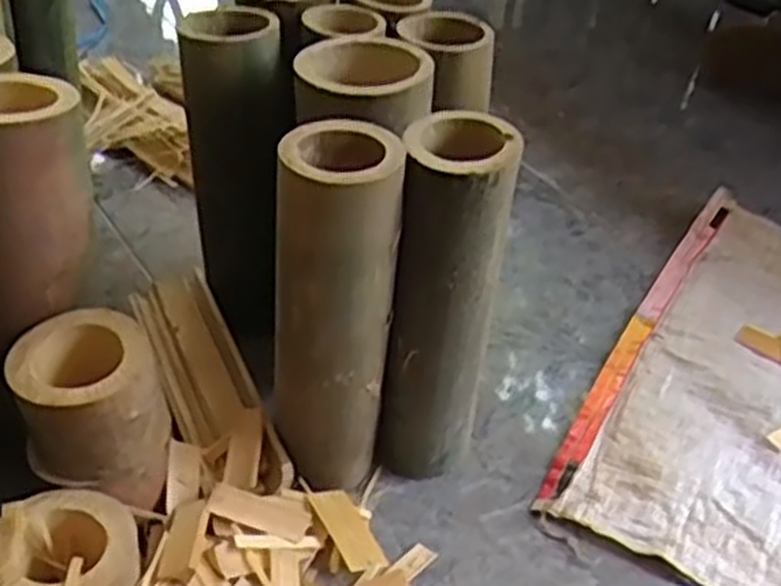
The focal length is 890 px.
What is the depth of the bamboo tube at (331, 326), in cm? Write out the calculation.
Endpoints: (341, 118), (336, 489)
Actual size ≈ 26.8 cm
Apparent size = √((341 - 336)² + (489 - 118)²) = 371 px
Depth = focal length × actual size / apparent size = 890 × 26.8 / 371 = 64.3 cm
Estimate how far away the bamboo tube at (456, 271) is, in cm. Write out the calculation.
Endpoints: (466, 110), (433, 477)
Actual size ≈ 28.0 cm
Apparent size = √((466 - 433)² + (477 - 110)²) = 368 px
Depth = focal length × actual size / apparent size = 890 × 28.0 / 368 = 67.7 cm
